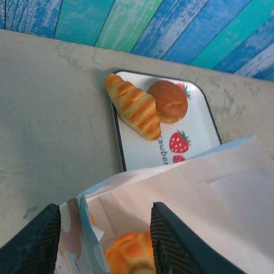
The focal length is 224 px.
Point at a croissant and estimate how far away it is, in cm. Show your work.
Pixel: (135, 108)
Edges: (105, 81), (160, 127)
Apparent size = √((160 - 105)² + (127 - 81)²) = 72 px
True size ≈ 13.5 cm
Distance from the camera = focal length × true size / apparent size = 224 × 13.5 / 72 = 42.0 cm
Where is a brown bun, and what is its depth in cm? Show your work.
Pixel: (167, 101)
Edges: (161, 79), (179, 119)
Apparent size = √((179 - 161)² + (119 - 79)²) = 44 px
True size ≈ 9.3 cm
Distance from the camera = focal length × true size / apparent size = 224 × 9.3 / 44 = 47.3 cm
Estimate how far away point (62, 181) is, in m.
0.347
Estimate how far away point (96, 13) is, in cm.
43.9
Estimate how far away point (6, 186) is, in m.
0.313
